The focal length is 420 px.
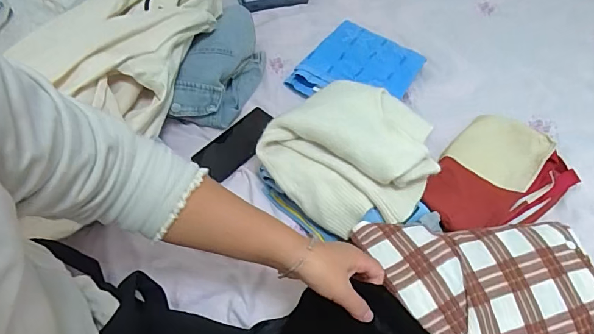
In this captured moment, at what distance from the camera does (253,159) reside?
708 mm

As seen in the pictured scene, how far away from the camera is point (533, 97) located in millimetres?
807

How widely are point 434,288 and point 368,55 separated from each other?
490mm

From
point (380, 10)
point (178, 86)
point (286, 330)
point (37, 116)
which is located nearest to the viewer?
point (37, 116)

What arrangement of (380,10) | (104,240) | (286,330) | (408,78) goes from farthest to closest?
(380,10) > (408,78) > (104,240) > (286,330)

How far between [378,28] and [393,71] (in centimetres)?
18.5

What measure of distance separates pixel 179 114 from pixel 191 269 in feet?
0.883

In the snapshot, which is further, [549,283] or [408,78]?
[408,78]

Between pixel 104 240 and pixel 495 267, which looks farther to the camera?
pixel 104 240

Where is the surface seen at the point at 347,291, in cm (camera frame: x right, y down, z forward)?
(5.2, 12.8, 42.6)

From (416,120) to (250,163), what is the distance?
0.281 metres

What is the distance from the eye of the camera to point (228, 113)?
0.764 meters

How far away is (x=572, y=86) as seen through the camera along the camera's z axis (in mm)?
836

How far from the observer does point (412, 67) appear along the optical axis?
2.718ft

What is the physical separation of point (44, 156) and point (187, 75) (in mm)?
482

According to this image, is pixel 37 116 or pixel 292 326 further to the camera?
pixel 292 326

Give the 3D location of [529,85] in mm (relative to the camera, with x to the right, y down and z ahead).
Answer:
(466, -163, 824)

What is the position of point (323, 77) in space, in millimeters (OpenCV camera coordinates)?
(51, -170, 793)

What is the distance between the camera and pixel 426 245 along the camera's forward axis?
524 millimetres

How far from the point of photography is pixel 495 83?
822mm

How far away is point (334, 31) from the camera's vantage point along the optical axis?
879mm

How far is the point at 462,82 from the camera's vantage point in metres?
0.826

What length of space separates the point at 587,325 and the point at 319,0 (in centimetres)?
80.8
